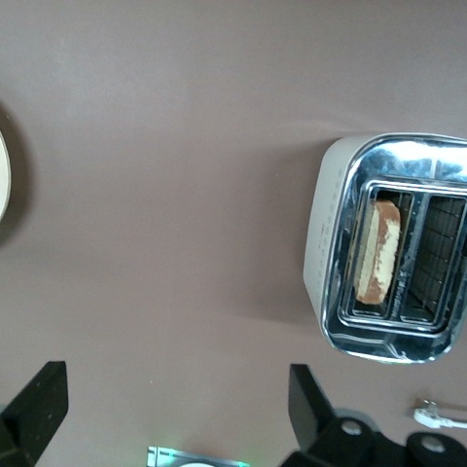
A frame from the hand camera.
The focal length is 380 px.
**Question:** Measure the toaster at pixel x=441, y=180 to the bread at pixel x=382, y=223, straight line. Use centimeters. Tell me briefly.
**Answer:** approx 7.8 cm

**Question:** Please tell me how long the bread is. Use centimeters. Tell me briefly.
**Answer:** Roughly 10.3 cm.

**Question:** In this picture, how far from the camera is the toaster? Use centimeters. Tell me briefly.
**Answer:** The camera is 36.7 cm from the toaster.

